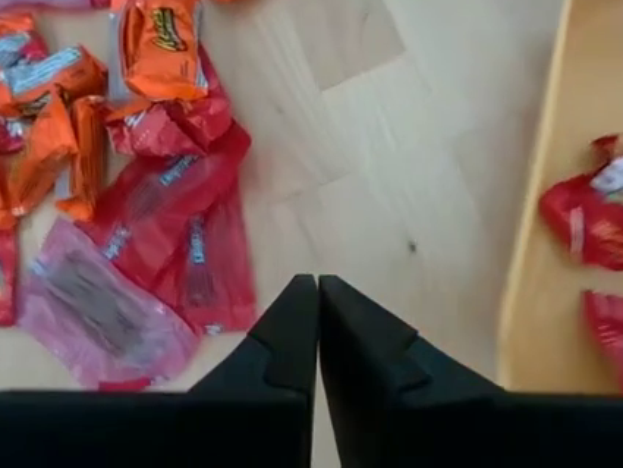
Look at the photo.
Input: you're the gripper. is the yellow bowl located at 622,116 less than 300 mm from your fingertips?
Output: Yep.
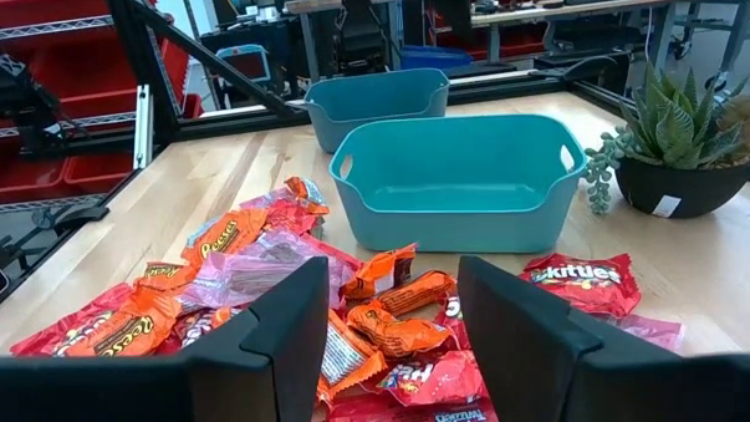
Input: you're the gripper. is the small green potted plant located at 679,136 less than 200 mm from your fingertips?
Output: Nope.
